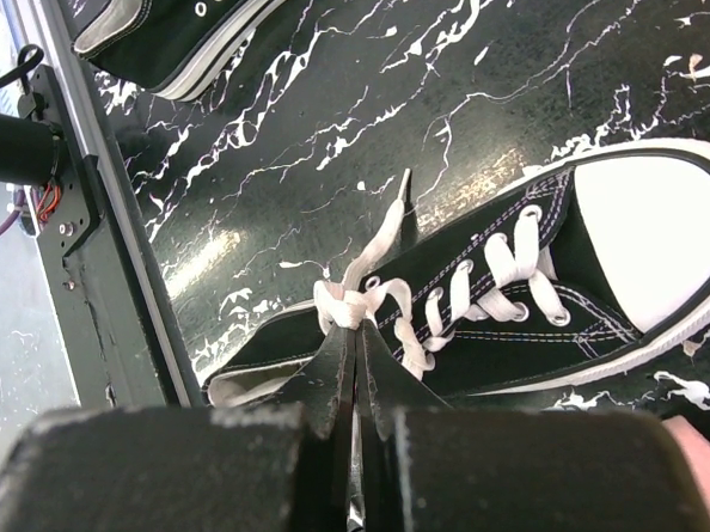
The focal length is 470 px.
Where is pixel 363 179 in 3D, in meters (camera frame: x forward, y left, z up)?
(0.279, -0.005, 0.051)

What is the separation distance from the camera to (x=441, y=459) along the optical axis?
0.105 feet

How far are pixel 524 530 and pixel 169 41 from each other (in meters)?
0.362

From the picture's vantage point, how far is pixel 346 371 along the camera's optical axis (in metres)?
0.098

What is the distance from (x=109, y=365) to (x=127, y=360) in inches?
1.07

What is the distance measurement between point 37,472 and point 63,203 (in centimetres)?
49.8

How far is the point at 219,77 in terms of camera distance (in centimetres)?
34.9

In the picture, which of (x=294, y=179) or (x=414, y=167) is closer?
(x=414, y=167)

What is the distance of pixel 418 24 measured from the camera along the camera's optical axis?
10.24 inches

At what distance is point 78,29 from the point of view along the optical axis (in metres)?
0.464

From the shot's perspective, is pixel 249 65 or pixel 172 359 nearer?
pixel 249 65

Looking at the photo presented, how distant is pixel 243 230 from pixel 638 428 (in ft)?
1.047

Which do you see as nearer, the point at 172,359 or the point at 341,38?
the point at 341,38

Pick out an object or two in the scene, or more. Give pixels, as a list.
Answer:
- white lace (380, 248)

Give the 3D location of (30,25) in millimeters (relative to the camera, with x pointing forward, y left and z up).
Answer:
(515, 357, 264)

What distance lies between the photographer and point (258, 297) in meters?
0.325

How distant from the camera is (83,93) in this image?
455mm

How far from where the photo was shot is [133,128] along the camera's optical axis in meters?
0.410
